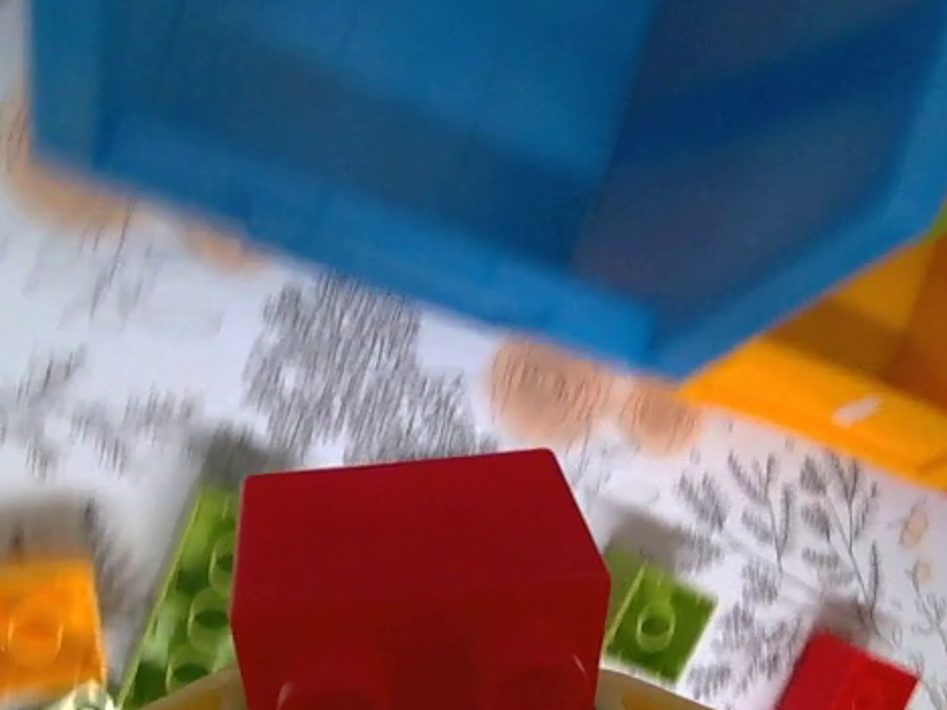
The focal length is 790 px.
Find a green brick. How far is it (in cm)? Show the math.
Pixel: (658, 615)
Edges: (621, 660), (665, 572)
Size in the image = sqrt((665 - 621)**2 + (660 - 572)**2) = 98 px
True size ~ 3.1 cm
Distance from the camera = focal length * true size / size in the image = 790 * 3.1 / 98 = 25.0 cm
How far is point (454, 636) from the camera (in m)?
0.068
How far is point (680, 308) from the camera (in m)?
0.179
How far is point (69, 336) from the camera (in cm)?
20.7
